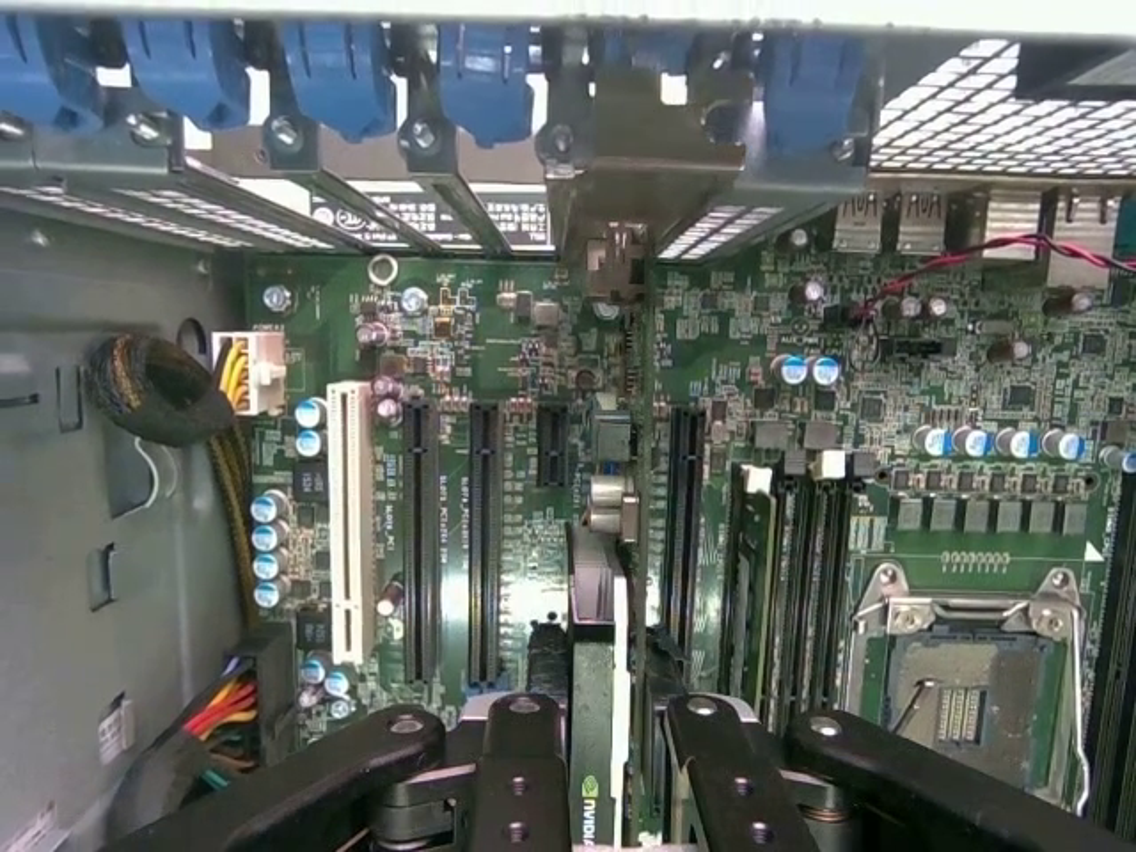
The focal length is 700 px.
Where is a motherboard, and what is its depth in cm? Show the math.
Position in the image: (854, 510)
Edge pixels: (259, 550), (1114, 534)
Span in the image = sqrt((1114 - 259)^2 + (550 - 534)^2) = 855 px
True span ≈ 27.0 cm
Distance = focal length * true span / span in the image = 700 * 27.0 / 855 = 22.1 cm
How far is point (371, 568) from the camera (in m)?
0.220
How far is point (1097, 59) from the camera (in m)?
0.072
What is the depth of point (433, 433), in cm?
21.5
